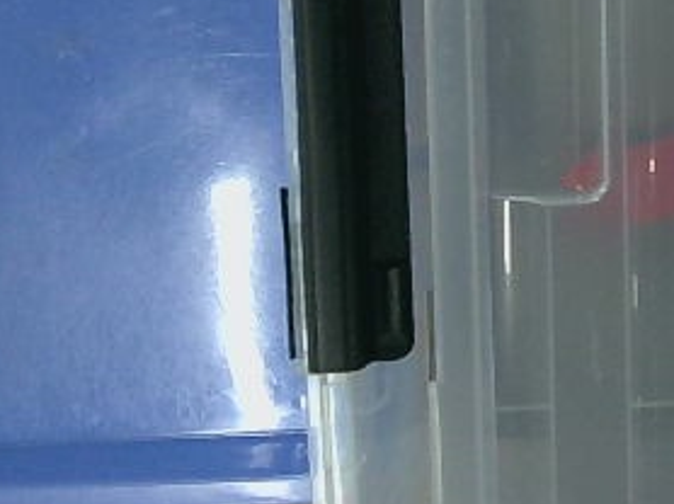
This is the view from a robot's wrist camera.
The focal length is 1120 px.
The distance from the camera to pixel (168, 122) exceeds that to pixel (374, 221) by 0.174 m.
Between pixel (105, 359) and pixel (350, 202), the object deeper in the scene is pixel (105, 359).
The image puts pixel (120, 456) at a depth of 0.537 m.
